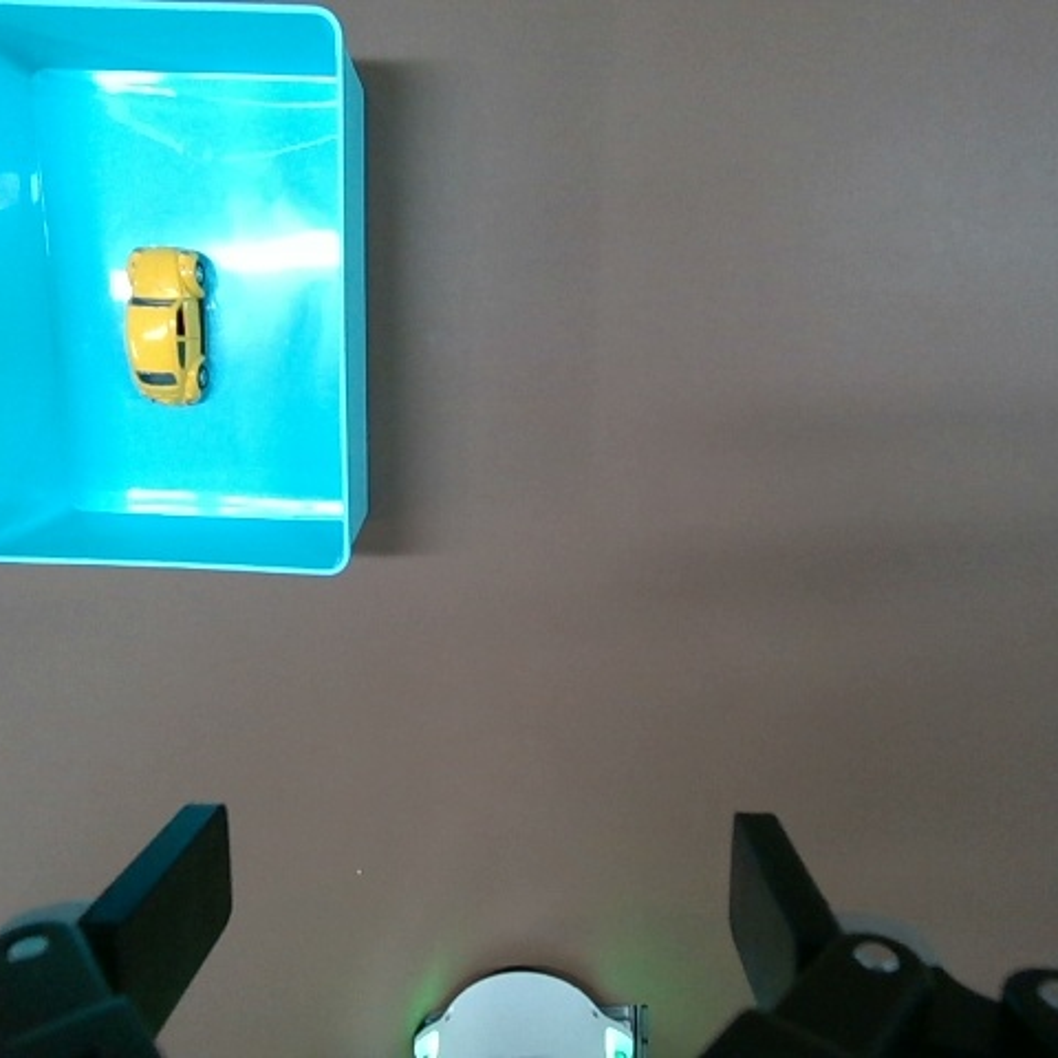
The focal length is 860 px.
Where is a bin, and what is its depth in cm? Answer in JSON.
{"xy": [353, 287], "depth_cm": 53.8}
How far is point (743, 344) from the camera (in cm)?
59.2
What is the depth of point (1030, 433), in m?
0.605
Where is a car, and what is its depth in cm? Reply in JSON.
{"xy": [166, 329], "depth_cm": 56.3}
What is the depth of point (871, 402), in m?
0.601
